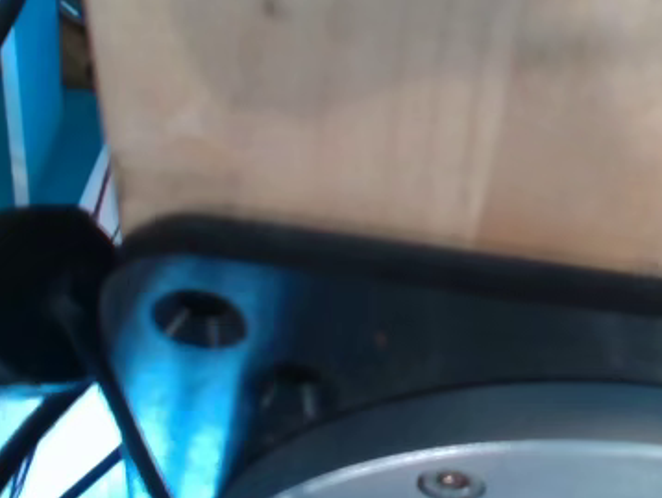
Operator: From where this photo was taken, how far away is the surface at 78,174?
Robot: Approximately 127.6 cm
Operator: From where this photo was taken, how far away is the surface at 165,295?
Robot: Approximately 13.3 cm
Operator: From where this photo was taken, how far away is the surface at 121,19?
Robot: Approximately 10.8 cm
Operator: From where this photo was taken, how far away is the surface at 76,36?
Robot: Approximately 126.1 cm
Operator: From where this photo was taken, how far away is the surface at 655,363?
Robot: Approximately 13.1 cm
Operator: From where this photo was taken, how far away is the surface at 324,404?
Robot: Approximately 14.6 cm
